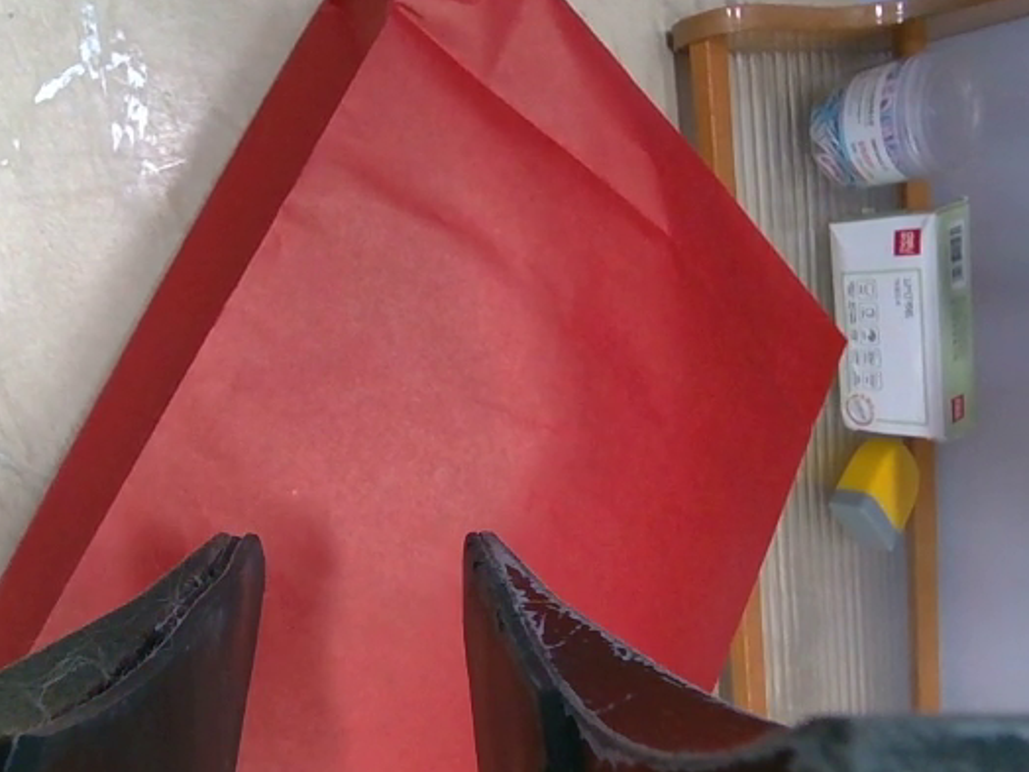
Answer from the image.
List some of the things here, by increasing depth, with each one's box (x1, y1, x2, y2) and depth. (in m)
- clear plastic bottle: [811, 53, 982, 187], 0.385 m
- white box: [831, 200, 976, 440], 0.411 m
- yellow eraser: [831, 436, 919, 550], 0.452 m

